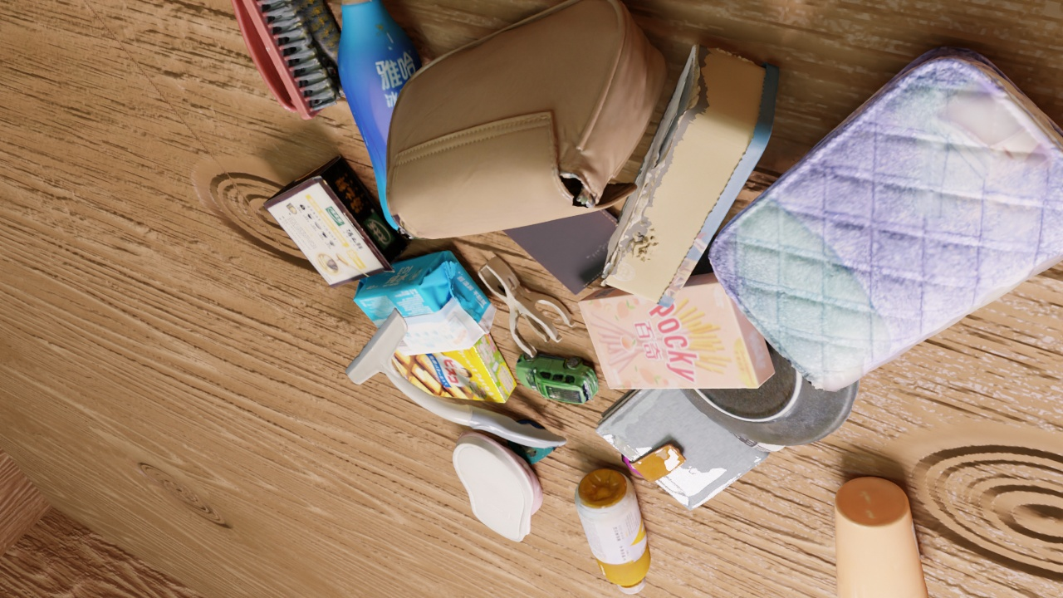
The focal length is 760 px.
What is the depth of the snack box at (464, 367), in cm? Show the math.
Edges: (401, 374), (503, 355)
Physical span across the line of sight ≈ 11.5 cm
Span in pixels = sqrt((503 - 401)^2 + (374 - 355)^2) = 104 px
Distance from the camera = focal length * physical span / span in pixels = 760 * 11.5 / 104 = 84.0 cm
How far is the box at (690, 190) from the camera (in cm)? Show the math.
Edges: (746, 58), (641, 298)
Physical span across the line of sight ≈ 17.3 cm
Span in pixels = sqrt((746 - 641)^2 + (298 - 58)^2) = 262 px
Distance from the camera = focal length * physical span / span in pixels = 760 * 17.3 / 262 = 50.2 cm
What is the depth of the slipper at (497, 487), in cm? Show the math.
Edges: (453, 451), (539, 509)
Physical span across the line of sight ≈ 12.9 cm
Span in pixels = sqrt((539 - 453)^2 + (509 - 451)^2) = 104 px
Distance from the camera = focal length * physical span / span in pixels = 760 * 12.9 / 104 = 94.3 cm
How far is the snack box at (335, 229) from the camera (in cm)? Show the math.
Edges: (302, 176), (376, 274)
Physical span across the line of sight ≈ 12.1 cm
Span in pixels = sqrt((376 - 302)^2 + (274 - 176)^2) = 123 px
Distance from the camera = focal length * physical span / span in pixels = 760 * 12.1 / 123 = 74.8 cm
